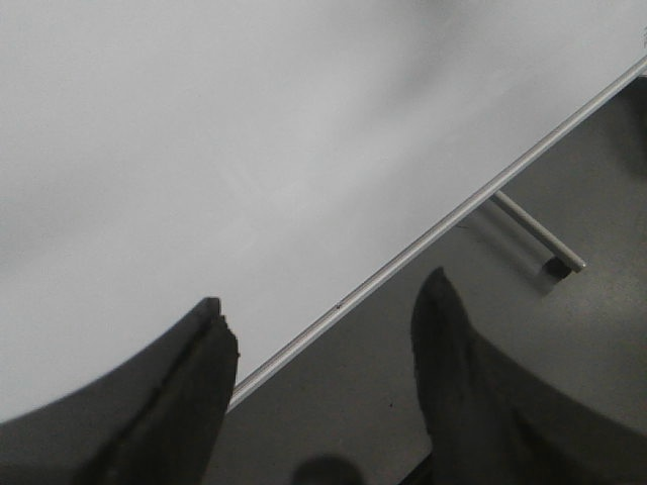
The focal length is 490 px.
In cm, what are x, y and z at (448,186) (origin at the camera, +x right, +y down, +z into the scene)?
(12.6, -3.4, 50.4)

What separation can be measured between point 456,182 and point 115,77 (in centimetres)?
33.7

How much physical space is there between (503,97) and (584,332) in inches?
37.26

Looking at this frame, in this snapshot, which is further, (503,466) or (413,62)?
(413,62)

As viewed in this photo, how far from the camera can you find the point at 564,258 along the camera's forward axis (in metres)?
1.245

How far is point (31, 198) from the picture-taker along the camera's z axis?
0.297 metres

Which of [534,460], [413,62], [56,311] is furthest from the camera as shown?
[413,62]

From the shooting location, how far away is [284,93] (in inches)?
14.51

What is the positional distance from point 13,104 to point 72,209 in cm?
6.9

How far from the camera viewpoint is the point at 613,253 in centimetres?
133.7

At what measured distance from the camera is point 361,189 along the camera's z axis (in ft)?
1.448

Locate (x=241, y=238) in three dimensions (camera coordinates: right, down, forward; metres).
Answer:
(-0.065, 0.015, 0.388)

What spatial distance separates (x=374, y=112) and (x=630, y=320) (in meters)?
1.147

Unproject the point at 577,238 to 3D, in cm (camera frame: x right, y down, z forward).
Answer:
(68.7, 5.1, 135.4)

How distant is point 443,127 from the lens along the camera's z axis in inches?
18.55

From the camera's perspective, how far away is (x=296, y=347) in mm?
459

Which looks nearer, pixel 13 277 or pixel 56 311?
pixel 13 277

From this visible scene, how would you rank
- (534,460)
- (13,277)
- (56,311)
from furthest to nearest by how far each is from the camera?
(56,311) > (13,277) > (534,460)

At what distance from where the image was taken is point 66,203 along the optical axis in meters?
0.308

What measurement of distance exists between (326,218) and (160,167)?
15.1 centimetres

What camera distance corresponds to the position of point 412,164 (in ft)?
1.530

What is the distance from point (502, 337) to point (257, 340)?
939mm
